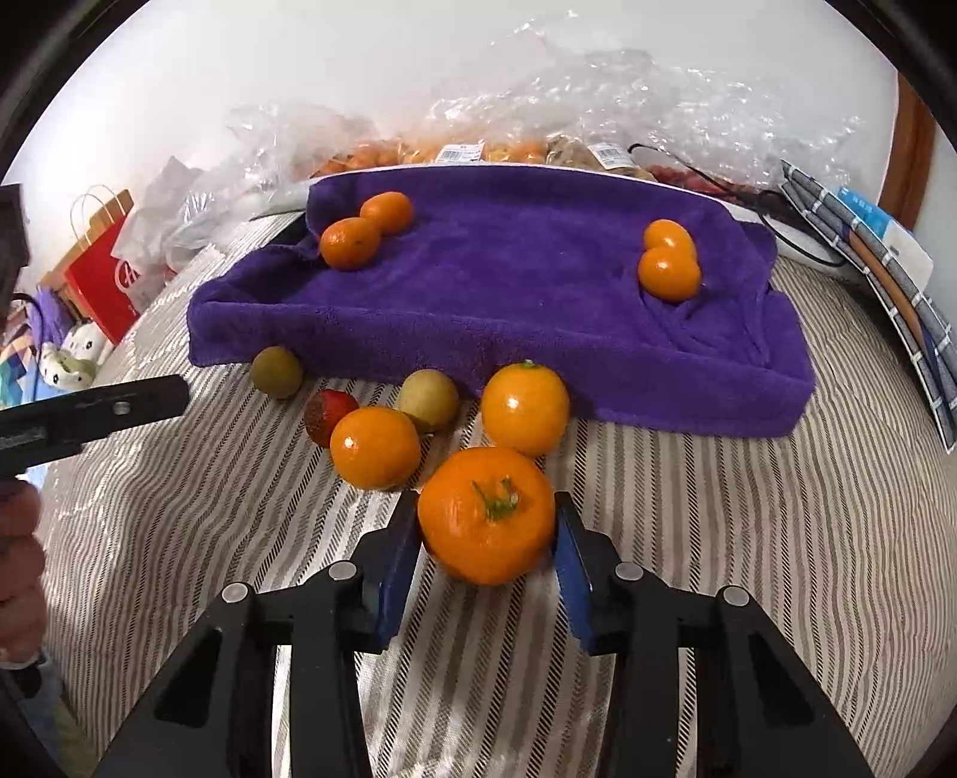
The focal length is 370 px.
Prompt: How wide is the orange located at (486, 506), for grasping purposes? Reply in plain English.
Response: Probably around 4.0cm.

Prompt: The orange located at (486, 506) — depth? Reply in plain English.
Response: 9.4cm or so.

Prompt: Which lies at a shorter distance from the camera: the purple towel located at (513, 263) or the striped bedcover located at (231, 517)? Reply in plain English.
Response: The striped bedcover is the nearer one.

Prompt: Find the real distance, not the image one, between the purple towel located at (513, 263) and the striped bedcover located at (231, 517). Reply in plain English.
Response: It's about 21.0cm.

